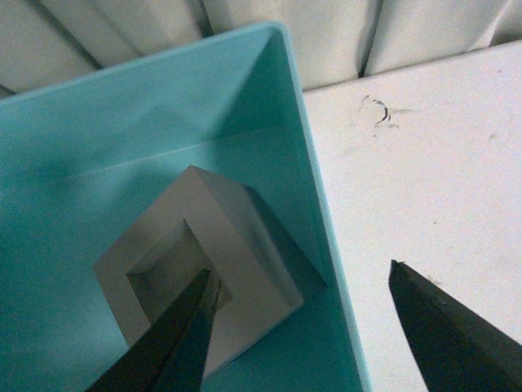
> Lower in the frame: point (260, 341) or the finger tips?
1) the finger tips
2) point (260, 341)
2
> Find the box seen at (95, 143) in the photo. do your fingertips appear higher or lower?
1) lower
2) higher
1
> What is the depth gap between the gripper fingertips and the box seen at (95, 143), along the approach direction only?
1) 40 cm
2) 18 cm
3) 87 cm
2
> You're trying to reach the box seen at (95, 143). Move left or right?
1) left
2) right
1
